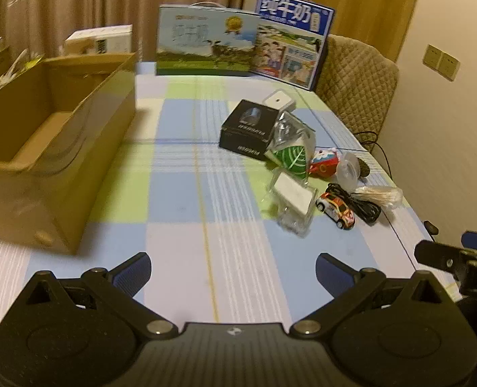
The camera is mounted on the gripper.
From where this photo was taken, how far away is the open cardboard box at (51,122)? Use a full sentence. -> The open cardboard box at (51,122) is at a depth of 15.7 inches.
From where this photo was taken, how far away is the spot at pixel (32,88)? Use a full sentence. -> The spot at pixel (32,88) is at a depth of 12.8 inches.
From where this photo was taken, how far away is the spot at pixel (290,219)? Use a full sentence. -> The spot at pixel (290,219) is at a depth of 12.3 inches.
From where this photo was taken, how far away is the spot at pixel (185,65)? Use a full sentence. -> The spot at pixel (185,65) is at a depth of 24.6 inches.
